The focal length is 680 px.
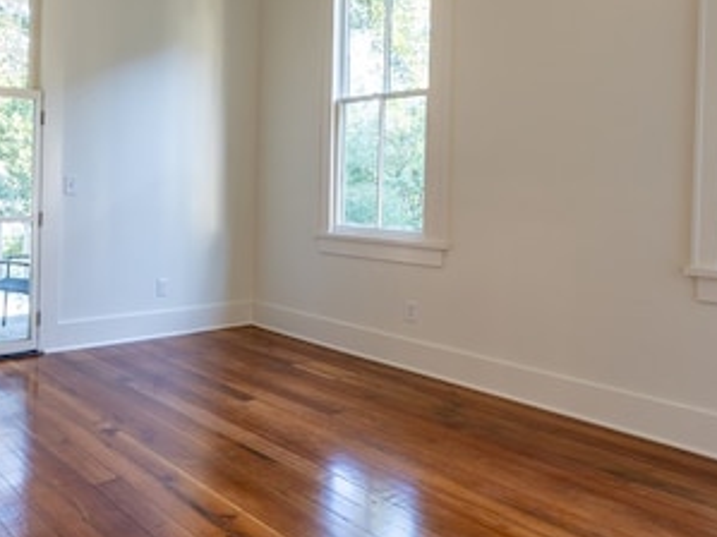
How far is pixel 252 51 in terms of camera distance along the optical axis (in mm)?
5382

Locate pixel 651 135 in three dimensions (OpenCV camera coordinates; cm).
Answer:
(134, -65, 349)

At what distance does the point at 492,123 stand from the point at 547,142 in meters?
0.36

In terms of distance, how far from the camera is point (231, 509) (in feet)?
8.05

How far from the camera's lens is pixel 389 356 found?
4.63m

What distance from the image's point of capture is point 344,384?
410cm

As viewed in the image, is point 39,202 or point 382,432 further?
point 39,202

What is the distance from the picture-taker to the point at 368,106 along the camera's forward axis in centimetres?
474

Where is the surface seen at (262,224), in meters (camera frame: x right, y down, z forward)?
(-0.81, -0.37, 5.52)

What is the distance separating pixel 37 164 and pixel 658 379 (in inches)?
145

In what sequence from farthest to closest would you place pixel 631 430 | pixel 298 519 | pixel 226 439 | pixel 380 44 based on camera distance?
pixel 380 44 > pixel 631 430 > pixel 226 439 > pixel 298 519

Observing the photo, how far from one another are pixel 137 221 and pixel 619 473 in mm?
3299

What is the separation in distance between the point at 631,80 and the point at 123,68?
3161mm

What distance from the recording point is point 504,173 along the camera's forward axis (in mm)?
4024

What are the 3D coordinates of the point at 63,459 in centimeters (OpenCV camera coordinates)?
(-122, 78, 271)

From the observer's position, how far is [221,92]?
5190mm

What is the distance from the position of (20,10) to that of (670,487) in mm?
4286

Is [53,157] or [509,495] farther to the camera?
[53,157]

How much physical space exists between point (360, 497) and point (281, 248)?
2961 mm

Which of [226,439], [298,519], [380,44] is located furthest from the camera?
[380,44]

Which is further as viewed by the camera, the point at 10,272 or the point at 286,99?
the point at 286,99

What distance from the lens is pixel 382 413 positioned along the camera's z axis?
3.64 m

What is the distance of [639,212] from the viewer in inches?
140
